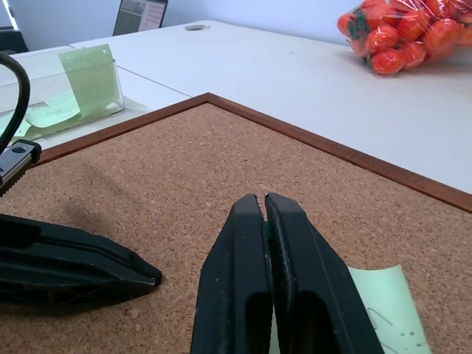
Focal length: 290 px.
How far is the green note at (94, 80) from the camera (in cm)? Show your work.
Real size ≈ 6.1 cm
Endpoints: (82, 48), (104, 107)
Apparent size = √((104 - 82)² + (107 - 48)²) = 63 px
Distance = focal length · real size / apparent size = 290 · 6.1 / 63 = 28.1 cm
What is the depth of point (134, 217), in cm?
17.7
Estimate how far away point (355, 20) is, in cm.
44.8
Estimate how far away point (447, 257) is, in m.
0.15
